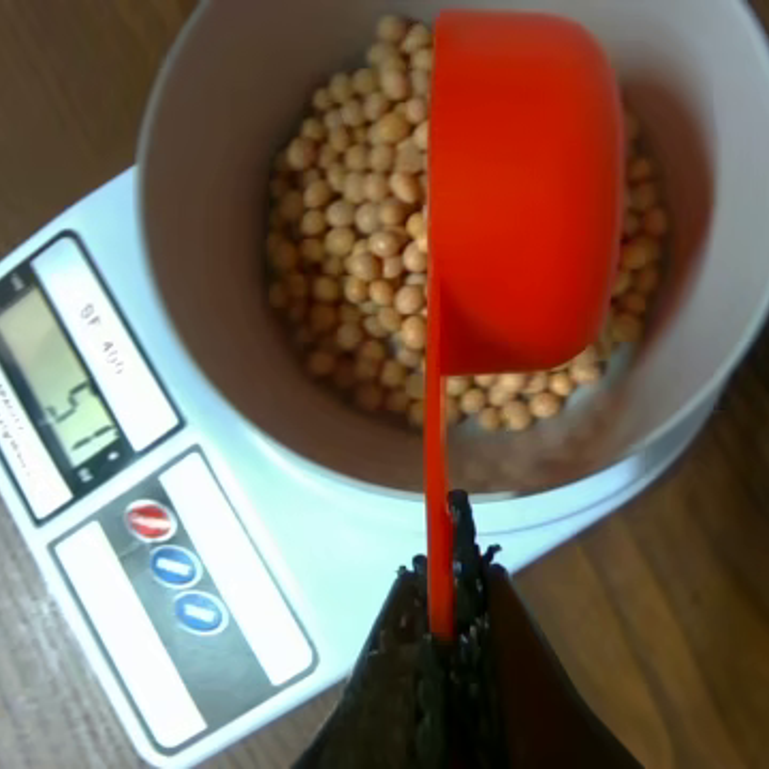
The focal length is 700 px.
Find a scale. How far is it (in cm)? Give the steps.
Pixel: (180, 522)
Endpoints: (24, 244), (321, 690)
Apparent size = √((321 - 24)² + (690 - 244)²) = 536 px
True size ≈ 15.1 cm
Depth = focal length × true size / apparent size = 700 × 15.1 / 536 = 19.7 cm
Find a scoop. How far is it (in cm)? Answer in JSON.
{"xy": [528, 135], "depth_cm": 9.7}
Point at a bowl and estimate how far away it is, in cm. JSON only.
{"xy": [261, 50], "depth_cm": 14.4}
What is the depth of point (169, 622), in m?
0.188
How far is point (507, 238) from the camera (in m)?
0.098
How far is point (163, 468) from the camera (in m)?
0.190
